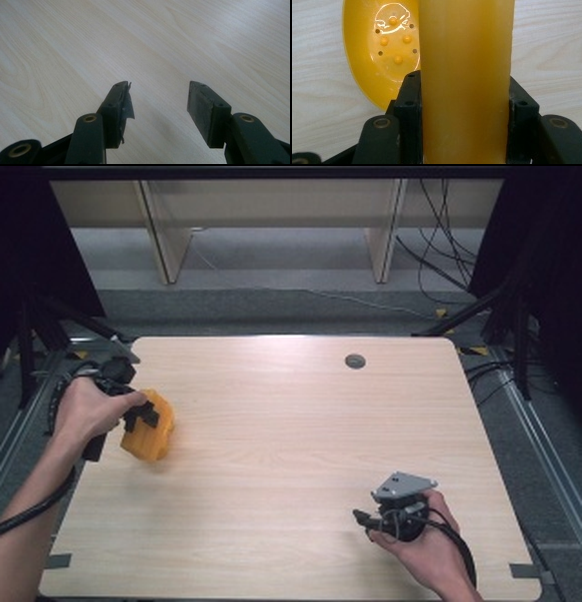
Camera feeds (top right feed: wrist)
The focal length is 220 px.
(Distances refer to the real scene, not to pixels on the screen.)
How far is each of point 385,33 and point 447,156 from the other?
0.486 ft

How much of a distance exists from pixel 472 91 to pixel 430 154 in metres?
0.030

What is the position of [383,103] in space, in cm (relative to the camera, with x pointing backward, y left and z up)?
(-18.6, 4.5, -1.8)

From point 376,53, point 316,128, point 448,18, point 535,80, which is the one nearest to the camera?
point 448,18

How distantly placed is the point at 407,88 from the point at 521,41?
0.634 feet

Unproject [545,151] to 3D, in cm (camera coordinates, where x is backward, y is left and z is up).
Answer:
(-6.5, -3.2, -2.1)

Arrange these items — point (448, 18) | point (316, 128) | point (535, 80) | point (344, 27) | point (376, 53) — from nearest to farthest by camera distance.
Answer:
point (448, 18) < point (344, 27) < point (376, 53) < point (316, 128) < point (535, 80)

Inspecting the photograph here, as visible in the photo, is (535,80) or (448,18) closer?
(448,18)

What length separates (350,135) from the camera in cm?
22.4

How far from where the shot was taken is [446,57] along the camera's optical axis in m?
0.071

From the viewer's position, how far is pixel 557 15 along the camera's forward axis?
0.814 feet

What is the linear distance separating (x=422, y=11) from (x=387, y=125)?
0.128 ft

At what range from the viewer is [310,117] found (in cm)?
21.8

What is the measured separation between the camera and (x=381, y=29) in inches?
7.80

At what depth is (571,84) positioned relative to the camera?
0.840 ft

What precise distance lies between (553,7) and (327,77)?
10.26 inches

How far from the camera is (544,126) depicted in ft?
0.223

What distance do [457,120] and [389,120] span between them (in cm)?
2.3

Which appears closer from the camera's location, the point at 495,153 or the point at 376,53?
the point at 495,153

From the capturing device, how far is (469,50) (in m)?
0.070

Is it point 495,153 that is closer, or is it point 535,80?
point 495,153

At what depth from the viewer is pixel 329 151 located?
0.222 meters

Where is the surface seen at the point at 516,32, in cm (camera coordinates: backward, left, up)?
(-24.2, -9.0, 5.6)
